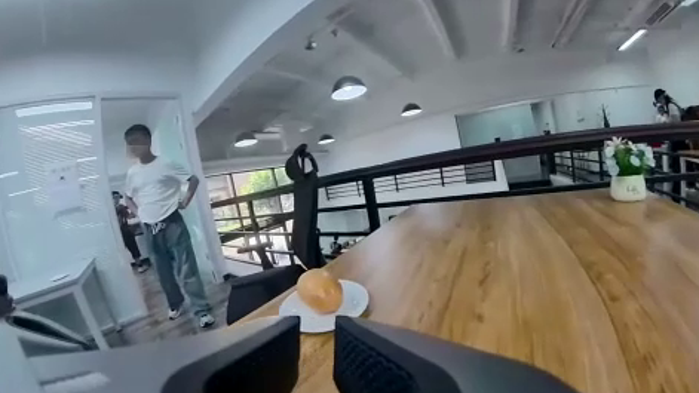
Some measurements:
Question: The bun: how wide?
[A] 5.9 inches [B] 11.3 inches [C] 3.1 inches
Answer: C

